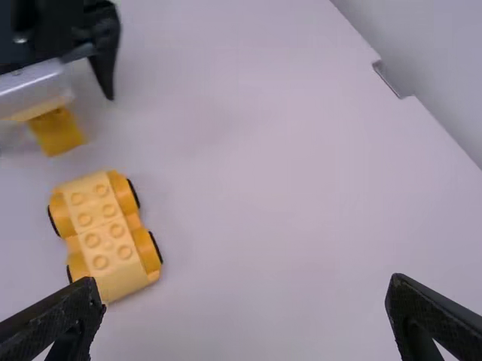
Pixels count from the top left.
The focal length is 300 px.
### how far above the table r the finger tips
153 mm

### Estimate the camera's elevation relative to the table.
250 mm

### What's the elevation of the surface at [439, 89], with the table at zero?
15 mm

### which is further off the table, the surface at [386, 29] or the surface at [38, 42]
the surface at [38, 42]

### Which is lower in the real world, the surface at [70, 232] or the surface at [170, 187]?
the surface at [170, 187]

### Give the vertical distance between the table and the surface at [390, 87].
0 mm

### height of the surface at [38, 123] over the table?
25 mm

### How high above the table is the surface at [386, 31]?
15 mm

